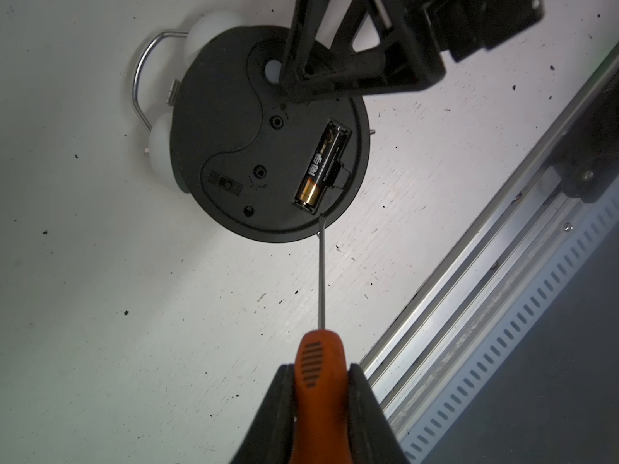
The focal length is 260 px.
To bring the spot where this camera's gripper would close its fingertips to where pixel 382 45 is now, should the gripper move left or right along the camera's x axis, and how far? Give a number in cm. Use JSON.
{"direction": "right", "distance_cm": 2.2}

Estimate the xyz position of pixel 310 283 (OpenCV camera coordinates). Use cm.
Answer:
(0.1, 4.3, 23.5)

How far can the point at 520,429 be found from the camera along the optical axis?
304 mm

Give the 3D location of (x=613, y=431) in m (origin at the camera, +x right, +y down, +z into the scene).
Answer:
(0.409, 0.251, 0.331)

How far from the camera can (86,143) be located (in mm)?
191

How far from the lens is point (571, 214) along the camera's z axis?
0.852 ft

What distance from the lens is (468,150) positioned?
0.233 meters

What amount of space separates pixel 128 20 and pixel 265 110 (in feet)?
0.399

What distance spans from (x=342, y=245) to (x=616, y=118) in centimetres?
28.8

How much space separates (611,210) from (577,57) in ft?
0.514

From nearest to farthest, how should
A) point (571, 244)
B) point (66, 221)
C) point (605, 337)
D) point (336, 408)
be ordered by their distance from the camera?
point (336, 408)
point (66, 221)
point (571, 244)
point (605, 337)

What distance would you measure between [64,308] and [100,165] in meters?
0.108

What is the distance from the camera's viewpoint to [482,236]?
9.92 inches

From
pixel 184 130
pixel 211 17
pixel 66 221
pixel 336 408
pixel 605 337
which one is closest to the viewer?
pixel 336 408

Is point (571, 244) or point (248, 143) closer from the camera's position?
point (248, 143)

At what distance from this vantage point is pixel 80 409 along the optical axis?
226 millimetres

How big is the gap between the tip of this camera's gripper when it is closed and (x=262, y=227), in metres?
0.095

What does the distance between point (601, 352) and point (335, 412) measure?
0.428 m

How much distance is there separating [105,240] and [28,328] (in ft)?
0.285

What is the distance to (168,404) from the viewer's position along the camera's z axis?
0.236m

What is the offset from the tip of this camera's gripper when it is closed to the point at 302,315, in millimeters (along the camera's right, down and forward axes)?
(-11, 22, 144)

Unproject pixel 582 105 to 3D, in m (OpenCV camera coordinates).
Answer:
(0.269, -0.116, 0.240)

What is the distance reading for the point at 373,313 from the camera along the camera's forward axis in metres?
0.249

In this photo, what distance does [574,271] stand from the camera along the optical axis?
0.274 m

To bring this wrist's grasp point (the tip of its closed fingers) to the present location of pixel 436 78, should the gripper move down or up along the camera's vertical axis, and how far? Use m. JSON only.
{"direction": "up", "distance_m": 0.100}

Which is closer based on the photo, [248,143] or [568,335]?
[248,143]
